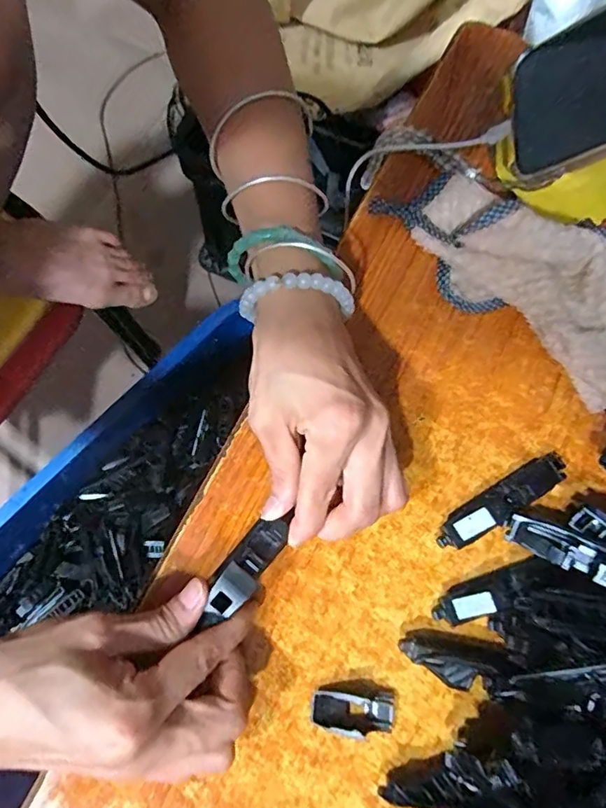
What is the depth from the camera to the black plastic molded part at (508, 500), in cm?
28.7
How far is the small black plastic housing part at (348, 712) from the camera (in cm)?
26.0
